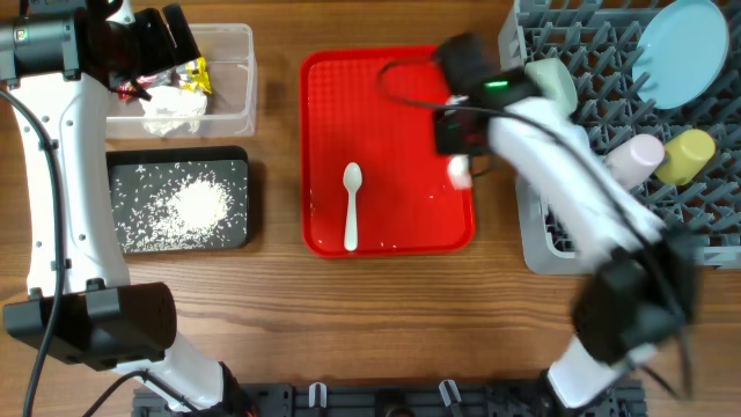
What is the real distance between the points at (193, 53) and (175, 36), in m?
0.028
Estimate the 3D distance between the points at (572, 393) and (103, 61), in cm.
62.5
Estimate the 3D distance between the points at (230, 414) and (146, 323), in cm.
30.1
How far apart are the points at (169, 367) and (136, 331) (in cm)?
12.2
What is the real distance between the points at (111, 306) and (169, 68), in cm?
32.3
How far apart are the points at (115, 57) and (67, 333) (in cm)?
25.2
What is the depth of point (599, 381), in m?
0.565
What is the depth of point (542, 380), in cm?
71.5
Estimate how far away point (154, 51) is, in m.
0.608
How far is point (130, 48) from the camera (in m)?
0.556
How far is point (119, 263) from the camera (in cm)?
44.5
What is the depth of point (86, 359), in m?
0.476
